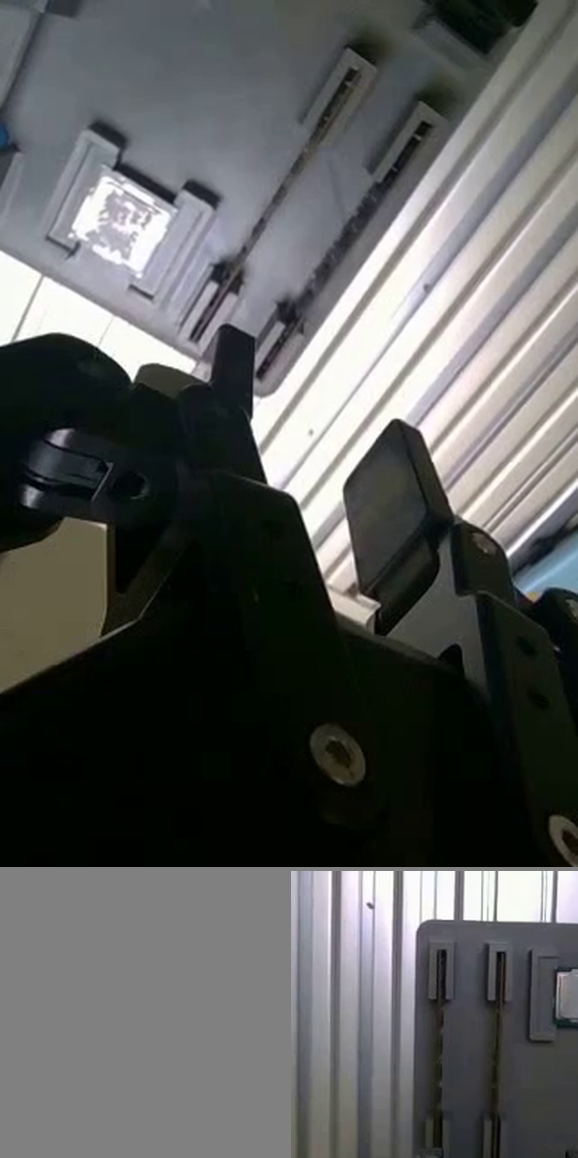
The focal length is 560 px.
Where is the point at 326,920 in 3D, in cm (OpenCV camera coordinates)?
(-6.9, -6.1, 36.1)

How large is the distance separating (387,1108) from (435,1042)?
0.185 ft

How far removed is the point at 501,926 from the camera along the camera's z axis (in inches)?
13.92

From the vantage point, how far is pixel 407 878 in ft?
1.17

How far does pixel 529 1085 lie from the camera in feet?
1.19

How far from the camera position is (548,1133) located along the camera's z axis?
36.5cm

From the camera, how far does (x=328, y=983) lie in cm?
36.5

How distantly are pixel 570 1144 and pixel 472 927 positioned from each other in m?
0.16

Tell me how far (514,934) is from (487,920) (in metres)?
0.02

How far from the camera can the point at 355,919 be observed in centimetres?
36.0

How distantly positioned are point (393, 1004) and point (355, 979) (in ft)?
0.10

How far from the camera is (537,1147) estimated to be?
0.37m

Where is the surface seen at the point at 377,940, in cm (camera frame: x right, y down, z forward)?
(-3.7, -4.8, 36.1)

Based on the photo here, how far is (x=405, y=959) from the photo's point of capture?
1.188 ft

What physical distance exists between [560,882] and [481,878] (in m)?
0.05

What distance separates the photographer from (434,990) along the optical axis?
1.109 ft

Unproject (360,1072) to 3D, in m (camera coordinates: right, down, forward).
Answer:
(-0.049, 0.038, 0.370)

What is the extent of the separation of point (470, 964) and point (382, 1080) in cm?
9.6
